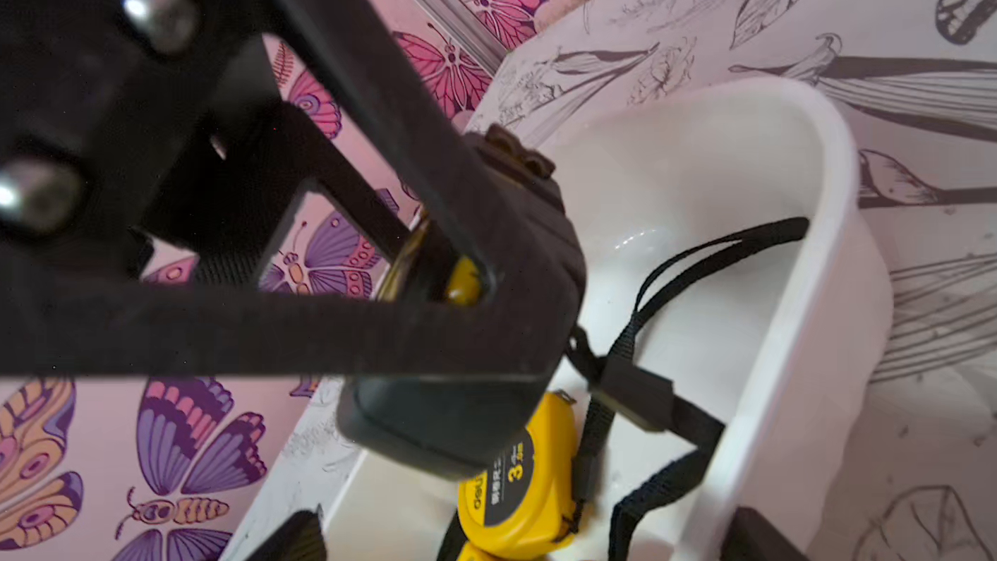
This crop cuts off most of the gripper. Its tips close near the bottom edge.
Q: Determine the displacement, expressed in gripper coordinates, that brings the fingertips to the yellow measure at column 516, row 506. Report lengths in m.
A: Left: 0.003m, then down: 0.072m, then forward: 0.064m.
